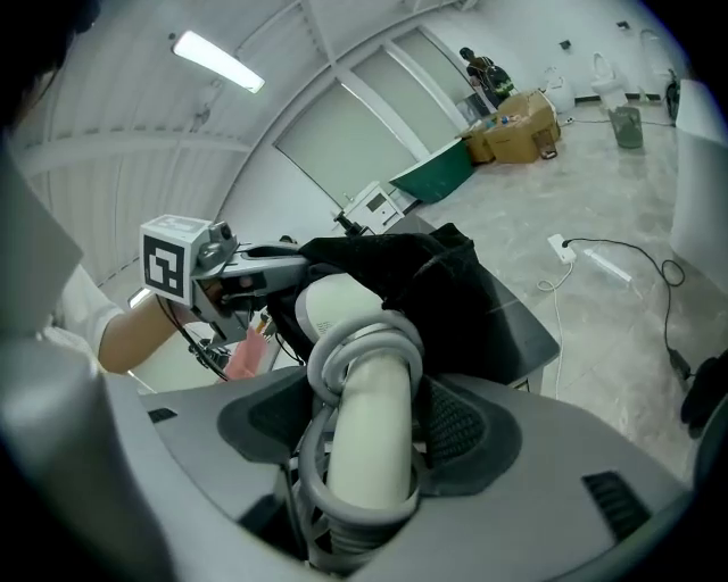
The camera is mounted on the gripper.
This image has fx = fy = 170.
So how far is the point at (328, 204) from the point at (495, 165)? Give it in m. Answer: Roughly 2.69 m
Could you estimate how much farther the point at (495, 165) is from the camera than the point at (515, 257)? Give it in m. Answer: Roughly 0.79 m
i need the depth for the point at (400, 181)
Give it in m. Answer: Roughly 2.21 m
